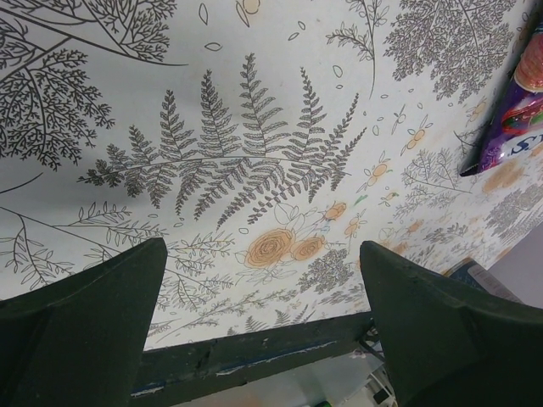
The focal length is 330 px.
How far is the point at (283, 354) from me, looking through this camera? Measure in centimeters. Estimated at 41.6 centimeters.
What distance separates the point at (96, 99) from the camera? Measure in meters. Maybe 0.122 meters.
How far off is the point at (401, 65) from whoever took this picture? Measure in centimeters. Depth: 18.4 centimeters.
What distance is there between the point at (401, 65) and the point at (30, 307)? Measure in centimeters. Just about 19.7 centimeters.
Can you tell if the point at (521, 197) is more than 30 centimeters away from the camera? Yes
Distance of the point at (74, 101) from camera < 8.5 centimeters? No
